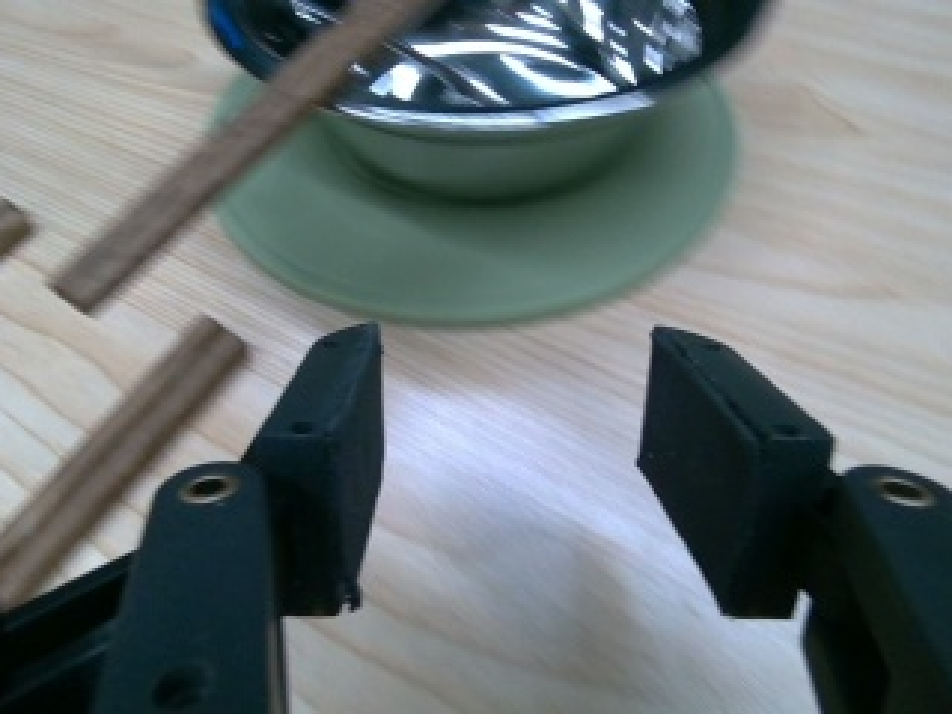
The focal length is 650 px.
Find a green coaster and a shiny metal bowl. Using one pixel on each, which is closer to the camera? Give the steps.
Green coaster: at (406, 257), depth ≈ 16.6 cm
Shiny metal bowl: at (545, 63), depth ≈ 19.4 cm
Comparison: 16.6 < 19.4
Closer: green coaster
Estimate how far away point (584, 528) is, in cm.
12.9
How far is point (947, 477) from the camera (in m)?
0.131
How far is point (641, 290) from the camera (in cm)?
16.2
